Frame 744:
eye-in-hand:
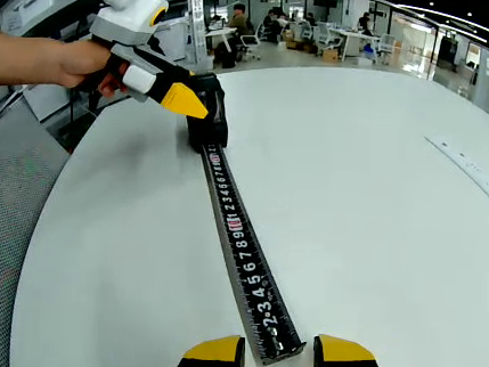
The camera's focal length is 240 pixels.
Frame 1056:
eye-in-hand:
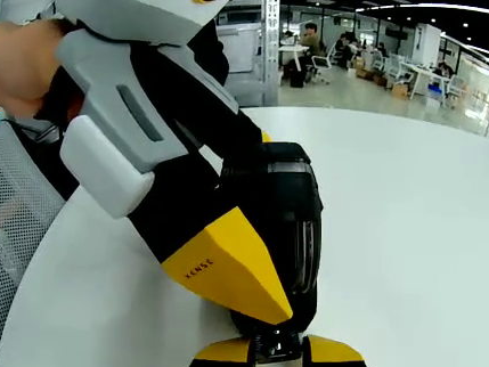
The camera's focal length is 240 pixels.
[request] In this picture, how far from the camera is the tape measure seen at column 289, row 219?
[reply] About 3.4 in.
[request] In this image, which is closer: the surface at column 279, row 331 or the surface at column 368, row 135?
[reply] The surface at column 279, row 331.
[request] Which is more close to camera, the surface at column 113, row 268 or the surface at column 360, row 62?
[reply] The surface at column 113, row 268.
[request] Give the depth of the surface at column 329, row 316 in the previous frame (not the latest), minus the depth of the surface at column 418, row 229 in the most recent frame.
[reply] -1.9 in.
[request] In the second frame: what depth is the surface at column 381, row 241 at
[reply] About 6.7 in.
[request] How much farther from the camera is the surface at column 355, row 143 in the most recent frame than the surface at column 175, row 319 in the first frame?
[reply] 7.3 in.
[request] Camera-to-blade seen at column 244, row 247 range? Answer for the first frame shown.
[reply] About 6.3 in.
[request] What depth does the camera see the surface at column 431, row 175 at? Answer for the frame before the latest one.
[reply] About 8.9 in.
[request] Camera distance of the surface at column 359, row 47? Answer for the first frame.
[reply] About 149.9 in.
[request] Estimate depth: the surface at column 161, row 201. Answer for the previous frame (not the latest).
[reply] About 9.0 in.
